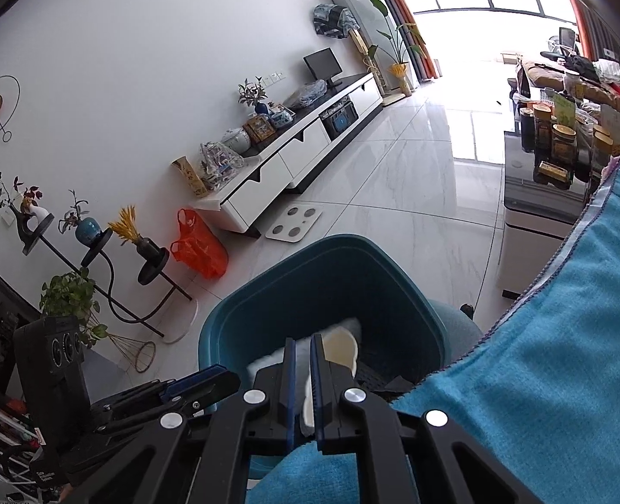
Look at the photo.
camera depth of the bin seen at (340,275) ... 26.3cm
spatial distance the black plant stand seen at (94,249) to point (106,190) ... 44.6cm
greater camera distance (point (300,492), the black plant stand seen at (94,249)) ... the black plant stand seen at (94,249)
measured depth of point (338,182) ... 161.3cm
